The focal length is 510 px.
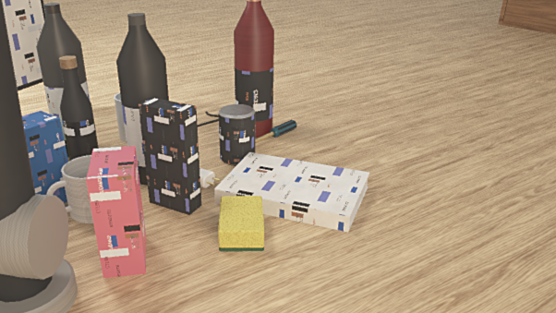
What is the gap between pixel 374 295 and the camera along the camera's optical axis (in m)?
0.701

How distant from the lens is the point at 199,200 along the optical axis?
89.0 cm

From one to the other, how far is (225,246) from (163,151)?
195 mm

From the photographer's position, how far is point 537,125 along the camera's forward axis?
49.90 inches

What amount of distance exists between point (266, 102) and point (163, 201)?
375mm

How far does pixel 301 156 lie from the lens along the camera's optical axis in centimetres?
109.1

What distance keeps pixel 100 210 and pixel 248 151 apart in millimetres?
422

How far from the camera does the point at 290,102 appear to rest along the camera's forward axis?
1397mm

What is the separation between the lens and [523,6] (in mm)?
2180

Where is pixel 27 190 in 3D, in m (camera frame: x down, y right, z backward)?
(0.040, -0.299, -0.583)

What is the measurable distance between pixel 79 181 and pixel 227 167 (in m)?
0.321

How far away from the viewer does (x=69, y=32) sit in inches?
38.94

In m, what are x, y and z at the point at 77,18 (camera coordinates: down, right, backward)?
(-0.689, -0.996, -2.481)

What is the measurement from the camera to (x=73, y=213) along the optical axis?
84.0 centimetres
